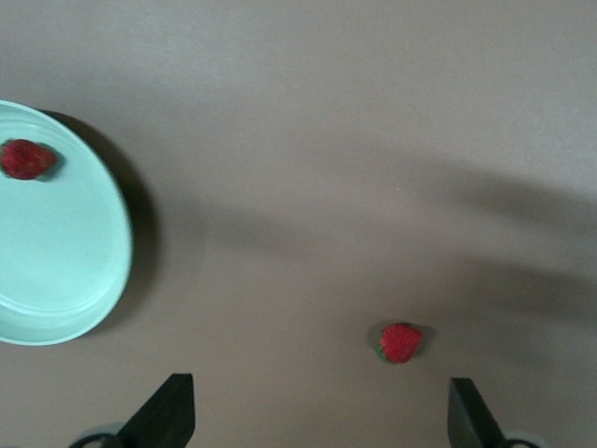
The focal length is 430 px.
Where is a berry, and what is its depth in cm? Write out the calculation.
Location: (399, 342)
Opposite edges: (395, 363), (405, 324)
Span in the image = √((405 - 395)² + (363 - 324)²) = 40 px
True span ≈ 3.2 cm
Depth = focal length × true span / span in the image = 430 × 3.2 / 40 = 34.4 cm
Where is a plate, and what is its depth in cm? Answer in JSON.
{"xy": [49, 255], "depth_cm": 36.4}
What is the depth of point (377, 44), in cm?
31.1
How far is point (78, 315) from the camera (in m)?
0.365
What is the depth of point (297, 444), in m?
0.394
